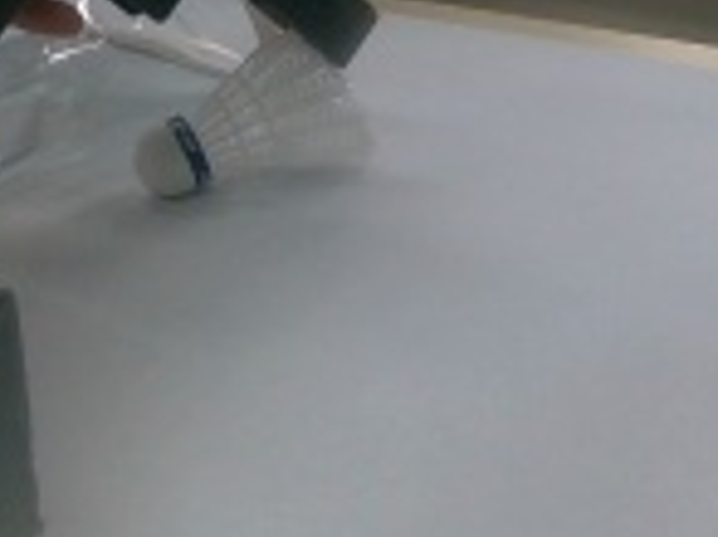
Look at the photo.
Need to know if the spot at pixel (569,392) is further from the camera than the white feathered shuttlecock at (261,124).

no

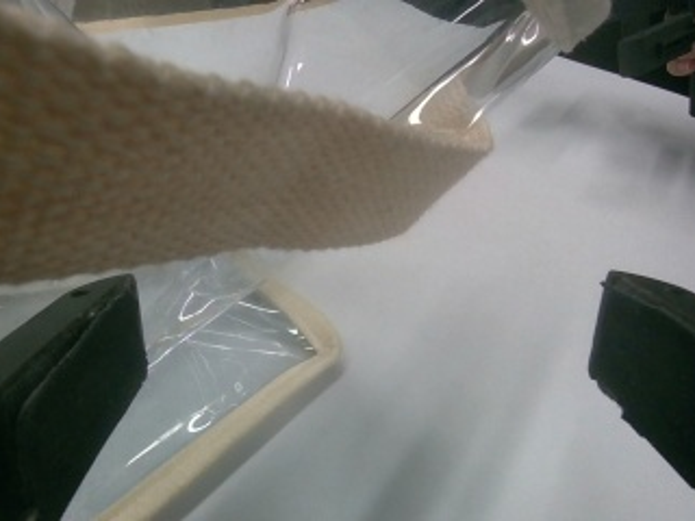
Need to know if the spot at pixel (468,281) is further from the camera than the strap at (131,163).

yes

